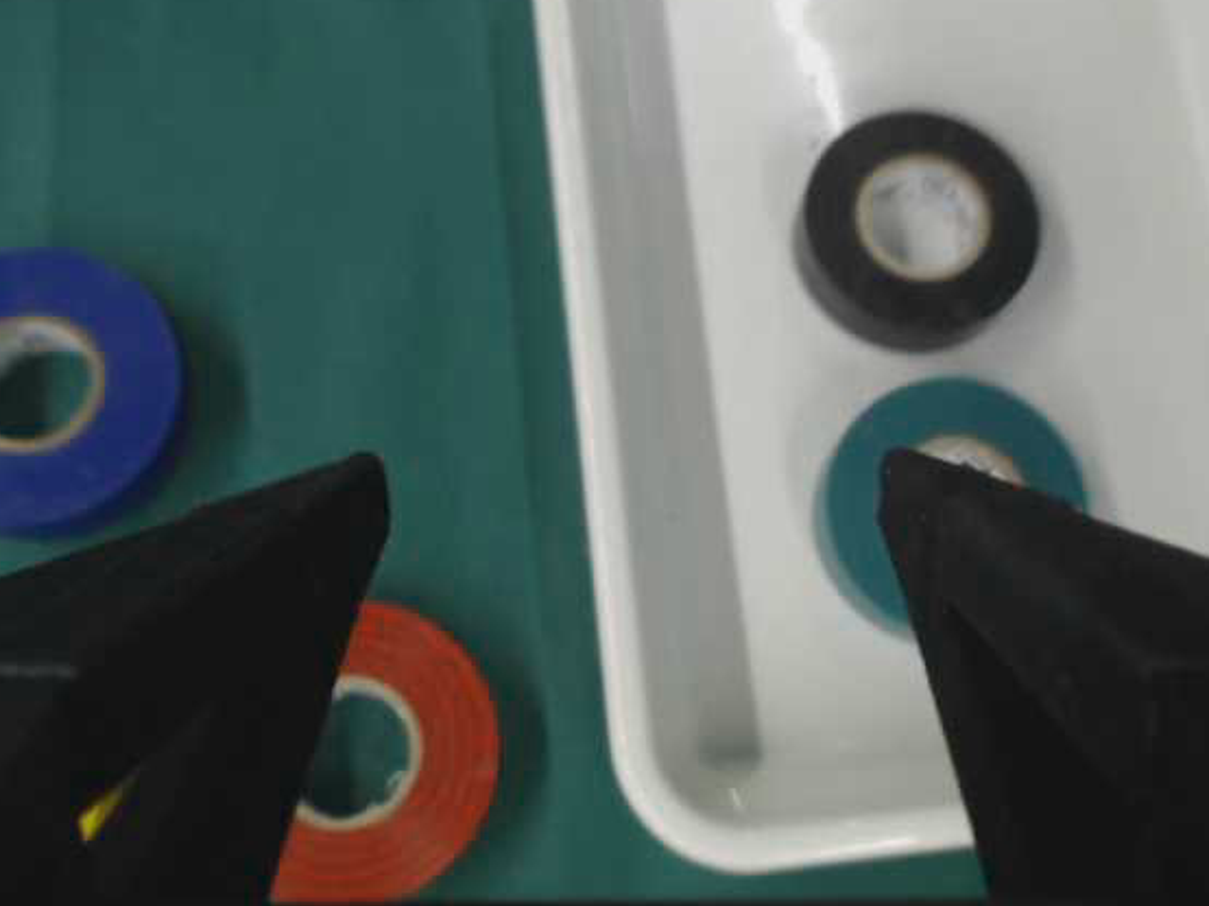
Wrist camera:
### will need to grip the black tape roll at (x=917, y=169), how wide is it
0.065 m

